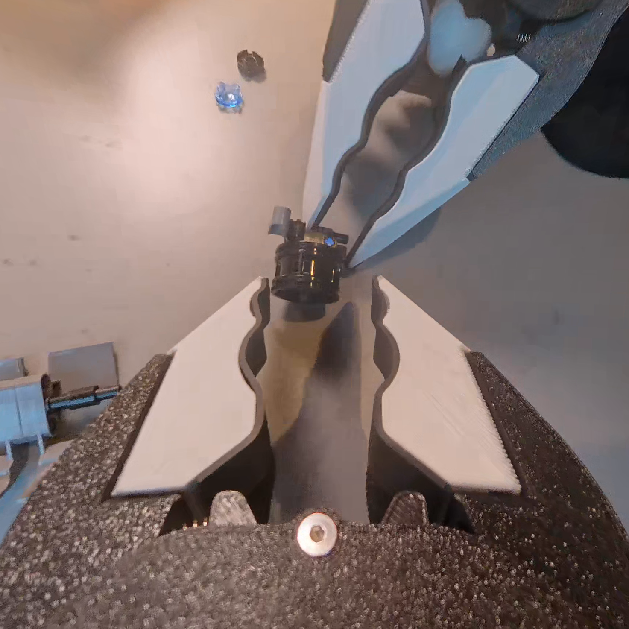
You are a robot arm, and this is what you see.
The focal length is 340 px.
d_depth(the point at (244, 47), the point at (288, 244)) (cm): 7.2
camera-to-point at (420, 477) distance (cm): 6.6
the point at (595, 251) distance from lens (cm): 20.6
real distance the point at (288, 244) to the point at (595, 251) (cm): 19.4
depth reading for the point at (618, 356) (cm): 18.4
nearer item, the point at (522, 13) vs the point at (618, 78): point at (522, 13)
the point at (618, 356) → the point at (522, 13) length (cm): 17.3
